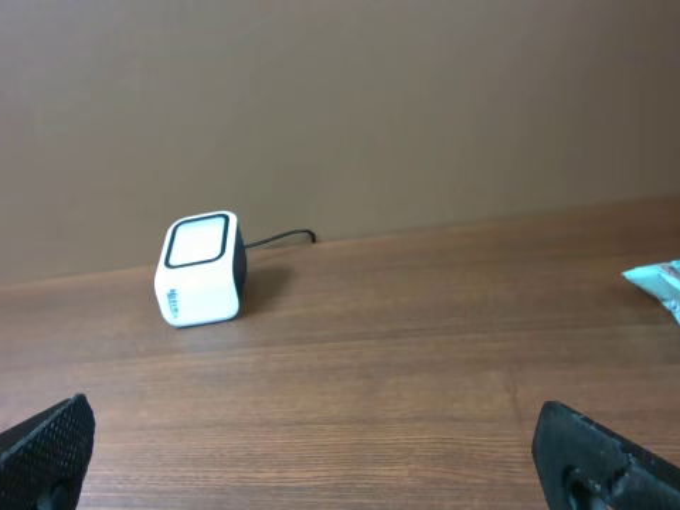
[request] Give me the range from the camera to the spot at pixel (427,126).
[reply] 55.0 cm
[request] Say whether the spot at pixel (97,312) is located less than 80 cm from the camera that shot this.
[reply] yes
[request] Checking: how far is the spot at pixel (468,344) from my camera right now?
[reply] 39.6 cm
[request] How far is the spot at pixel (642,193) from where the picture was taken?
[reply] 57.2 cm
[request] Out of the spot at pixel (660,36) and the spot at pixel (129,156), which one is the farther away?
[reply] the spot at pixel (129,156)
[request] Could you estimate how far the spot at pixel (111,38) is from the camera?
[reply] 52.7 cm
[request] How far is the spot at pixel (427,126) to the spot at pixel (129,156)?
[reply] 38.7 cm
